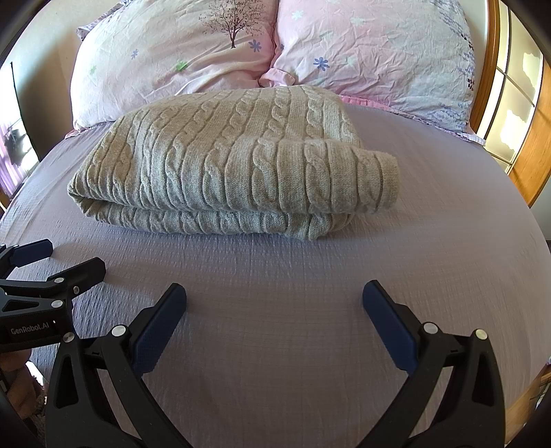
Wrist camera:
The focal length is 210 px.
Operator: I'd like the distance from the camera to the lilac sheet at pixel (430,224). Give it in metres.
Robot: 0.154 m
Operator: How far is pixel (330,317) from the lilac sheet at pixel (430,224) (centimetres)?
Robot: 12.7 cm
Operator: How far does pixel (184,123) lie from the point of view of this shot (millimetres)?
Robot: 125 mm
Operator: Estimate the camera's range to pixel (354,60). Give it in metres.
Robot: 0.246 m
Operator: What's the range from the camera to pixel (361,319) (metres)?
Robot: 0.112 m
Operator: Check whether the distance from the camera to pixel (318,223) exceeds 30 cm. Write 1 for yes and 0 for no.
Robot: 0
